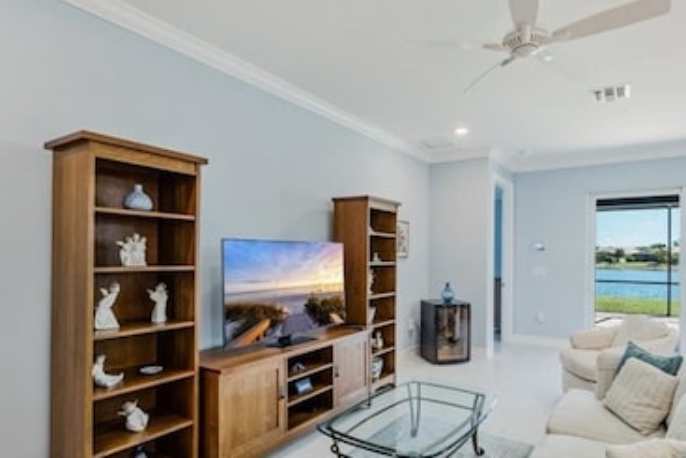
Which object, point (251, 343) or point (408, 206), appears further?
point (408, 206)

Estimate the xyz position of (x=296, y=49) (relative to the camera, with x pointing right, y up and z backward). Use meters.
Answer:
(-0.29, 1.21, -3.12)

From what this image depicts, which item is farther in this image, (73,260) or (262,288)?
(262,288)

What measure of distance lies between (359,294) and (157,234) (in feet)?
6.15

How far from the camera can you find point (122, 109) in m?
2.76

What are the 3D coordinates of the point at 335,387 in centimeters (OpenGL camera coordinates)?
(-4, -126, -337)

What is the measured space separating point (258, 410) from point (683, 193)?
561 centimetres

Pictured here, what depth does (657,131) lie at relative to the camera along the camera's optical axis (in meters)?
4.59

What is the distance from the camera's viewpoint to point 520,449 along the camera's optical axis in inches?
107

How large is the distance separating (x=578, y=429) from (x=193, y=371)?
2152mm

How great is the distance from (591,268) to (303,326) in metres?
4.39

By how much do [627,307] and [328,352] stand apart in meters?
4.56

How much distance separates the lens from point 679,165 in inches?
202

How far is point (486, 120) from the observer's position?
4.43 metres

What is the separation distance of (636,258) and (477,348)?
2485 millimetres

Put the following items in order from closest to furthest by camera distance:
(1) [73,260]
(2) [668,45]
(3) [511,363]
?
(1) [73,260]
(2) [668,45]
(3) [511,363]

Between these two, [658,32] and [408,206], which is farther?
[408,206]

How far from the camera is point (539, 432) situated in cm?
296

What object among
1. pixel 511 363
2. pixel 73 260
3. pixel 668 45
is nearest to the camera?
pixel 73 260

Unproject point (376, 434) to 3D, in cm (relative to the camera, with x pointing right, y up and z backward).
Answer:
(21, -122, -247)

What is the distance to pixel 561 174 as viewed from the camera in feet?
19.5

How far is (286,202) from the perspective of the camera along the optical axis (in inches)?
151

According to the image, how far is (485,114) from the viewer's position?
4.27 meters
